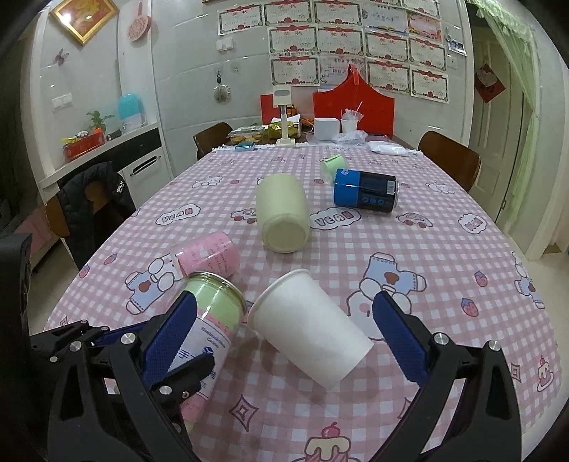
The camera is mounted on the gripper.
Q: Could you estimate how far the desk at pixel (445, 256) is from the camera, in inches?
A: In camera coordinates, the desk at pixel (445, 256) has a depth of 10.5 inches.
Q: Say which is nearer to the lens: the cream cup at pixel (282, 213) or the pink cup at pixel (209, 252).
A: Weighing the cream cup at pixel (282, 213) against the pink cup at pixel (209, 252) for camera distance, the nearer is the pink cup.
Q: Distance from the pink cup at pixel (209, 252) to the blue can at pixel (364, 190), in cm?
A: A string stretched from the blue can at pixel (364, 190) to the pink cup at pixel (209, 252) would measure 26.4 centimetres.
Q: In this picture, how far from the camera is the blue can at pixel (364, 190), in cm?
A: The distance from the camera to the blue can at pixel (364, 190) is 34.9 centimetres.
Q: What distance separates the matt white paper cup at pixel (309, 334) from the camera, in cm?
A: The matt white paper cup at pixel (309, 334) appears at a camera distance of 14.6 centimetres.
